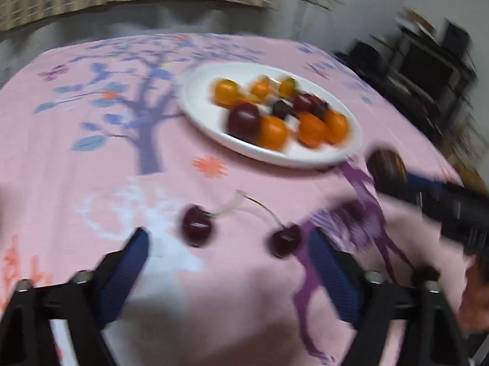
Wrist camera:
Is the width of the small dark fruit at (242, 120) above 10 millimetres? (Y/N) Y
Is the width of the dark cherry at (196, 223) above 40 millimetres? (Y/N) N
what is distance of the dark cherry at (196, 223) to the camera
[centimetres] 15.8 centimetres
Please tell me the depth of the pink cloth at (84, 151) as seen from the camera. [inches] 8.3 inches
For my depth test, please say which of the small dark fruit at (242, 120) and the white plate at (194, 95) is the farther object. the white plate
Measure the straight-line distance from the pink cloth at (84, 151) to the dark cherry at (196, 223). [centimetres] 15.3 centimetres
